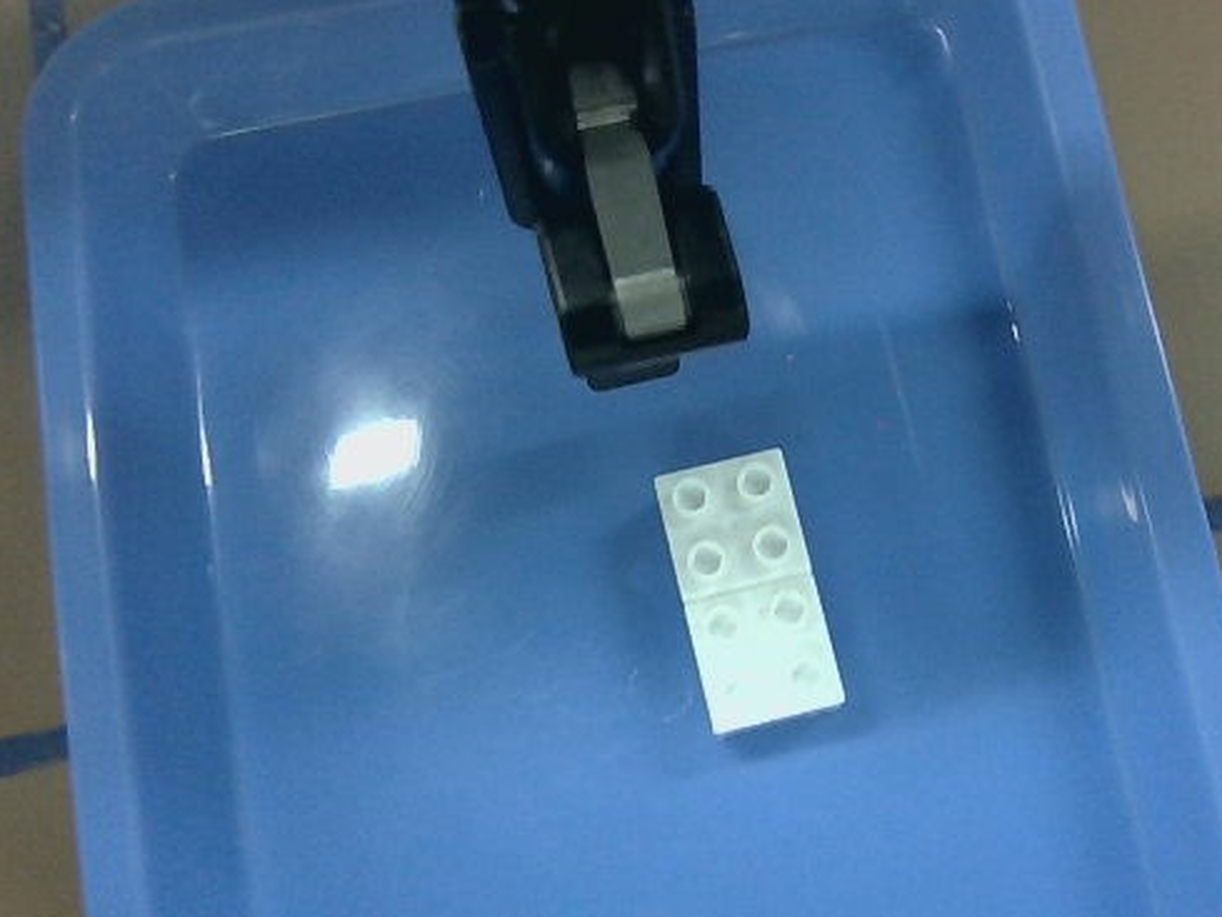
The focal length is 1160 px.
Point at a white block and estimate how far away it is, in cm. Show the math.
Location: (753, 613)
Endpoints: (716, 462), (780, 717)
Size in the image = sqrt((780 - 716)^2 + (717 - 462)^2) = 263 px
Physical size: about 6.3 cm
Depth = focal length * physical size / size in the image = 1160 * 6.3 / 263 = 27.8 cm
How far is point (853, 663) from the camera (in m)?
0.292
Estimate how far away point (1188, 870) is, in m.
0.268
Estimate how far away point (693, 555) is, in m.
0.274
